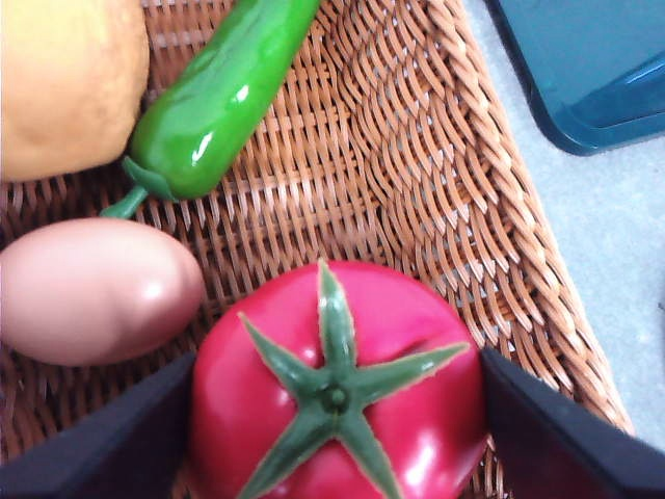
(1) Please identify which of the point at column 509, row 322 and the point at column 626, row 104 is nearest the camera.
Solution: point at column 509, row 322
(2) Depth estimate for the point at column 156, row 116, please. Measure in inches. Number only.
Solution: 6.2
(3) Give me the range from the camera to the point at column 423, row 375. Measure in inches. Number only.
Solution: 4.0
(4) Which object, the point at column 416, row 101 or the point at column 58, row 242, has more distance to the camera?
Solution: point at column 416, row 101
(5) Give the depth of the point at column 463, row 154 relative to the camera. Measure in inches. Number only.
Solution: 6.4
